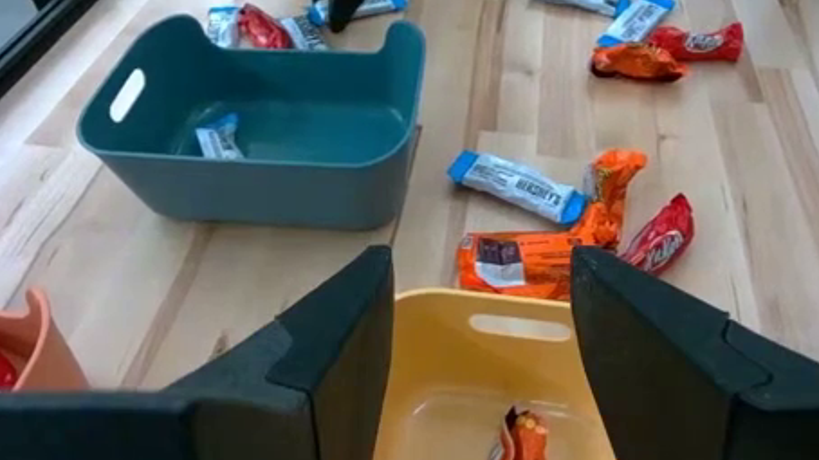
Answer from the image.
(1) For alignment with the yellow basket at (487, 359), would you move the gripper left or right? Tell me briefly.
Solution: The yellow basket at (487, 359) lies to the gripper's right.
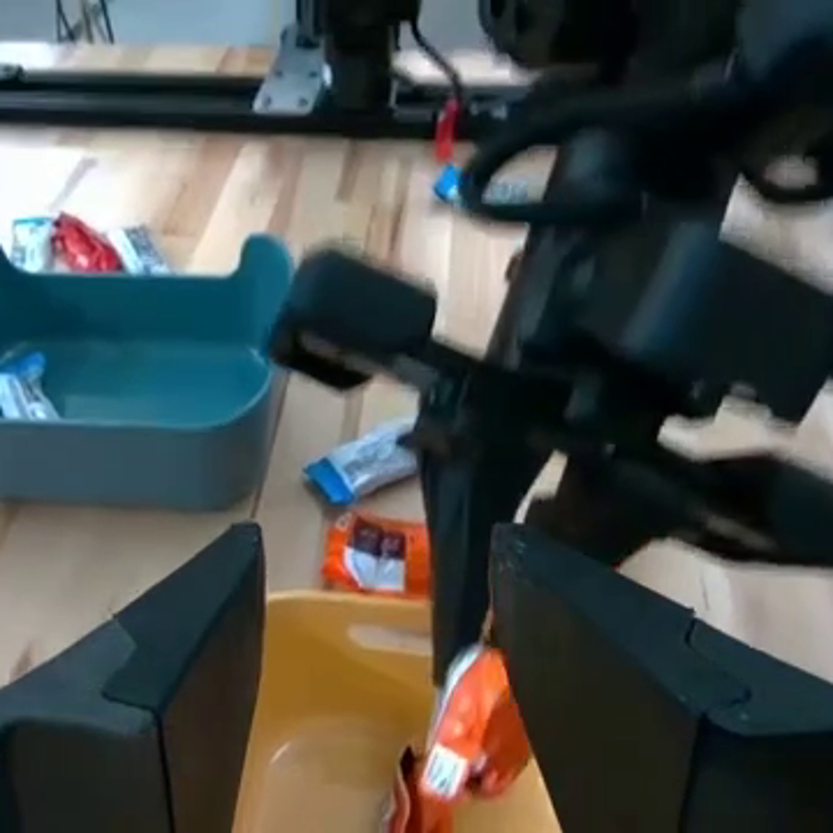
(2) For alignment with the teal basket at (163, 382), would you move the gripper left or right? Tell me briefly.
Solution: The teal basket at (163, 382) lies to the gripper's left.
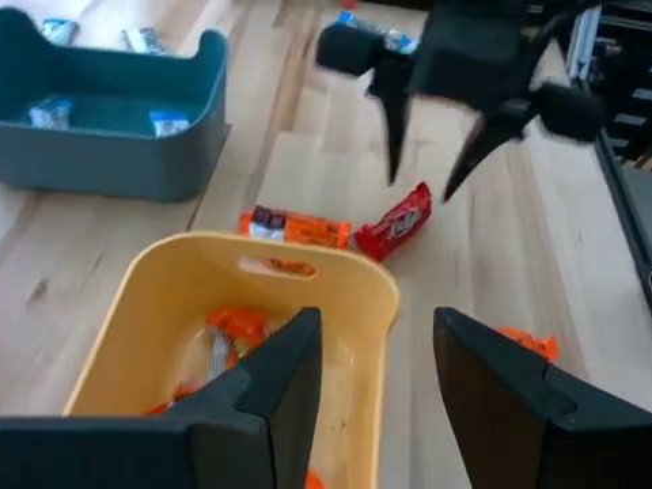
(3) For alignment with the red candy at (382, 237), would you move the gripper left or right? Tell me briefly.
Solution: The red candy at (382, 237) lies to the gripper's right.
